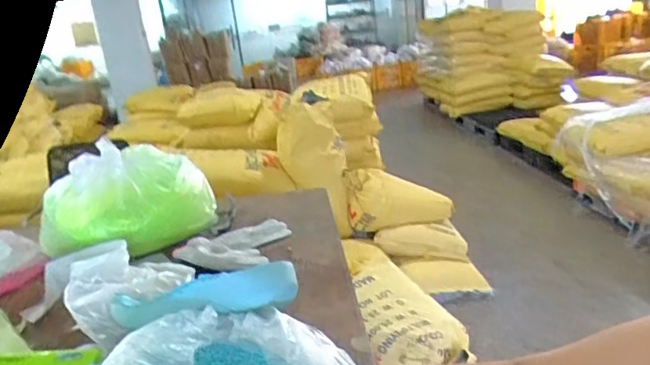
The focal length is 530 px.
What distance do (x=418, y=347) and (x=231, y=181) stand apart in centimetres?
164.8

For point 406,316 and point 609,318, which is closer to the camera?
point 406,316

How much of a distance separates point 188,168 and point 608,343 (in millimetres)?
1035

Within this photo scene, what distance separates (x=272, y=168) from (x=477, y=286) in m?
1.16

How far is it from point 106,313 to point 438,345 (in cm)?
96.2

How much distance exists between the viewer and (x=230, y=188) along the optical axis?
286.3 cm

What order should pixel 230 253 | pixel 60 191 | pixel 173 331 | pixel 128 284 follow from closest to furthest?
pixel 173 331, pixel 128 284, pixel 230 253, pixel 60 191

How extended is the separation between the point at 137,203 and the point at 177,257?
0.14 m

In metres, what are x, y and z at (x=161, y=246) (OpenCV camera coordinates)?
(-0.339, 0.132, 1.106)

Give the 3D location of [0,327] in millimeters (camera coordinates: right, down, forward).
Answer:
(-529, 237, 869)

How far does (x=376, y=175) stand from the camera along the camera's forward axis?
2764mm

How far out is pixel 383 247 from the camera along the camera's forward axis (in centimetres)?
246.7

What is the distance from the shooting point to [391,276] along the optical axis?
170.6 centimetres

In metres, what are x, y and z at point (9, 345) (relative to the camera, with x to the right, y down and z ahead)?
(-0.483, 0.249, 0.817)

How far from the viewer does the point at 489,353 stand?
2.09 m

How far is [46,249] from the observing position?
1.13 metres

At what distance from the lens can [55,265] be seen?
0.96 m

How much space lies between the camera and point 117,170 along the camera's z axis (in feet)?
3.69

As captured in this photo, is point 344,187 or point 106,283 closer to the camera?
point 106,283

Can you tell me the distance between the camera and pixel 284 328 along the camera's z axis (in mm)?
628

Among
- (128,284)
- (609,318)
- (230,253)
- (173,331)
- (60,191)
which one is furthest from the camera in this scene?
(609,318)

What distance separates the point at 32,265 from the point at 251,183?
1.70m
